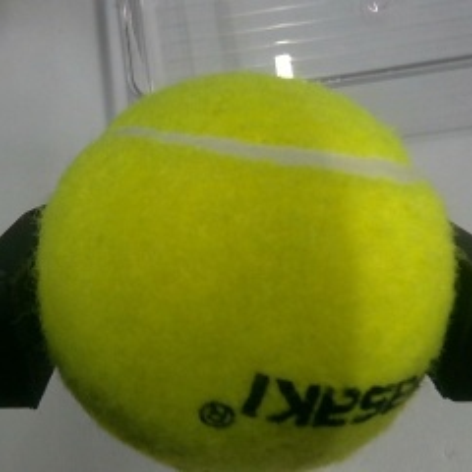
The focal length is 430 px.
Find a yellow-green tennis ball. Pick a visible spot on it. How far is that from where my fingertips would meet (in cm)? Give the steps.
Where the fingertips would meet: at (227, 260), depth ≈ 11.2 cm
Yellow-green tennis ball: at (248, 260), depth ≈ 5.7 cm
Forward = object depth − fingertip depth = 5.7 − 11.2 = -5.5 cm
Right of the fingertips ≈ -0.2 cm
Down from the fingertips ≈ -0.3 cm
Total distance = √(forward² + right² + down²) = √((-5.5)² + (-0.2)² + (-0.3)²) = 5.5 cm
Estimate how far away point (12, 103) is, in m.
0.226
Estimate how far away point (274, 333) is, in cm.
5.8
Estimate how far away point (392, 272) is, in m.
0.060
